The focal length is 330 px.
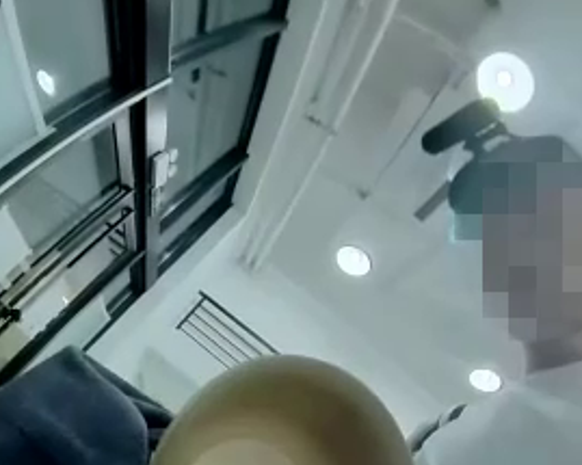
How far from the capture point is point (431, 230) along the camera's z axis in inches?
173.46

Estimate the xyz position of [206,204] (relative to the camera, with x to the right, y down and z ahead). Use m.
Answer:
(-1.074, -0.399, 4.396)

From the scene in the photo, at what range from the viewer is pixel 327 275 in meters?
5.623

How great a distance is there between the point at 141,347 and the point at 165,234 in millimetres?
1646

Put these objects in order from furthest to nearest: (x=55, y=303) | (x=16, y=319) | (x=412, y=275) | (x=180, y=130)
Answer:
(x=412, y=275) > (x=180, y=130) > (x=55, y=303) > (x=16, y=319)

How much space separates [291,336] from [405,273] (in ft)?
6.337

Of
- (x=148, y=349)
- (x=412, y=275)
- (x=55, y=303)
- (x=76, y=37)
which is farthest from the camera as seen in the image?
(x=412, y=275)

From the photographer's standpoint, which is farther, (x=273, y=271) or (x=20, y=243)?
(x=273, y=271)

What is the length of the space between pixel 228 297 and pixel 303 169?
2259mm

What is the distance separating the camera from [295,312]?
5554mm

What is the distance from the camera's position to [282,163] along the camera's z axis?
14.961 feet

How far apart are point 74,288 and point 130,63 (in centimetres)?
171.0

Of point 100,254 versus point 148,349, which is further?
point 148,349

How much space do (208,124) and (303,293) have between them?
351.4cm

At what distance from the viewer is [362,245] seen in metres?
5.020

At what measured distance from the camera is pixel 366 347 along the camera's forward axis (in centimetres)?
568.1

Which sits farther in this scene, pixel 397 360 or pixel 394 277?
pixel 397 360

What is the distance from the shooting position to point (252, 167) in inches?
178.00

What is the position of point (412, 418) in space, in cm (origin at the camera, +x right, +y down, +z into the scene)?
(225.5, 288.3, 525.9)

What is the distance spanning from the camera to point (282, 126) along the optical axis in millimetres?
3974

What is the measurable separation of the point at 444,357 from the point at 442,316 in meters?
0.796

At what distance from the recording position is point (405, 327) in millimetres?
5292

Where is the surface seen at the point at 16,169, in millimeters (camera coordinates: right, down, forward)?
(-1187, -387, 1189)
